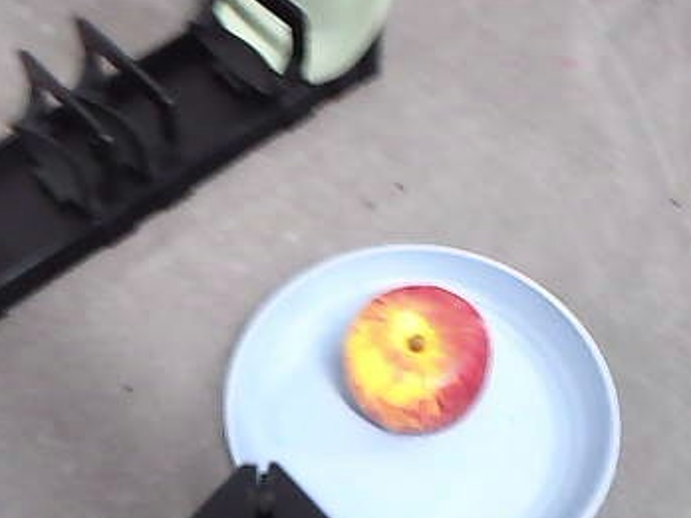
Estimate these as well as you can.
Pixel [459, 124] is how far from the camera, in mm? 613mm
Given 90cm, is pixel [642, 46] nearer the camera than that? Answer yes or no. yes
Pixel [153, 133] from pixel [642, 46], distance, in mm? 336mm
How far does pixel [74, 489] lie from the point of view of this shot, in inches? 18.3in
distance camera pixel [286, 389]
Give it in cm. 49.5cm
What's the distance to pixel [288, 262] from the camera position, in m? 0.550m
